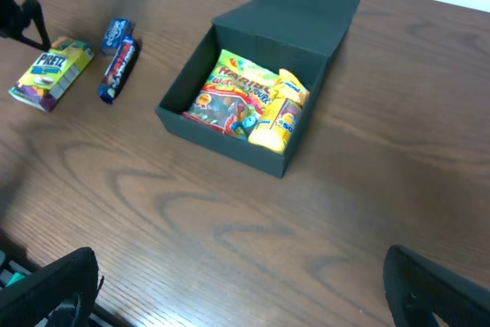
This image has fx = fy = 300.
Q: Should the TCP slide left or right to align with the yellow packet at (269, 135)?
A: Right, that's it.
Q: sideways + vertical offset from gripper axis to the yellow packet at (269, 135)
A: It's 4.5 centimeters to the right and 6.6 centimeters down in the gripper's frame.
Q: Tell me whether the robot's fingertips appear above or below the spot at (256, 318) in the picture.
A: In the picture, the robot's fingertips are above the spot at (256, 318).
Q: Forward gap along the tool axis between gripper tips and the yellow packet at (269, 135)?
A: I'd say 31.5 centimeters.
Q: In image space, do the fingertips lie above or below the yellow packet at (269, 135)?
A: The fingertips appear below the yellow packet at (269, 135) in the image.
